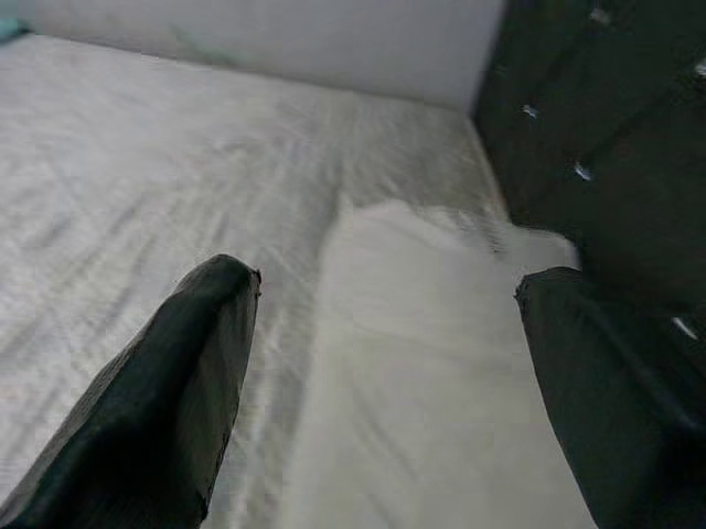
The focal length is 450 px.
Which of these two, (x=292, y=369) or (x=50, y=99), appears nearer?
(x=292, y=369)

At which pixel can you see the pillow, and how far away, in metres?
(429, 364), 0.356 metres

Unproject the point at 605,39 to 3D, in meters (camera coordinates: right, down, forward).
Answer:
(0.332, -0.297, 0.598)

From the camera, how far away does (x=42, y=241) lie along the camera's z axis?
2.029 ft

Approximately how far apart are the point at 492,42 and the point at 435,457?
106.4cm

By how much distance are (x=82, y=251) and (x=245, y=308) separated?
627mm

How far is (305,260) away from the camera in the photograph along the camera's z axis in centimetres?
67.2

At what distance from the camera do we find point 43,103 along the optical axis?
0.930m

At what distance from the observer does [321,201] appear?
2.617 feet

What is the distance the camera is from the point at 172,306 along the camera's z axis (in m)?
0.075

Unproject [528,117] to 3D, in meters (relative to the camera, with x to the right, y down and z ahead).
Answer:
(0.314, -0.262, 0.811)

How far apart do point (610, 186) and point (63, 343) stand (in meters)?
0.657

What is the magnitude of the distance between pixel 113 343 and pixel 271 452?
224 mm

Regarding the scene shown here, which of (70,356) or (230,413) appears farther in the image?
(70,356)

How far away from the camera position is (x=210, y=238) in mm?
676

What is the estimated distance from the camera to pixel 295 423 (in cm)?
47.7

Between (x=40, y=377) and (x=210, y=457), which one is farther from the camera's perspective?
(x=40, y=377)

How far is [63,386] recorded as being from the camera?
0.464 m
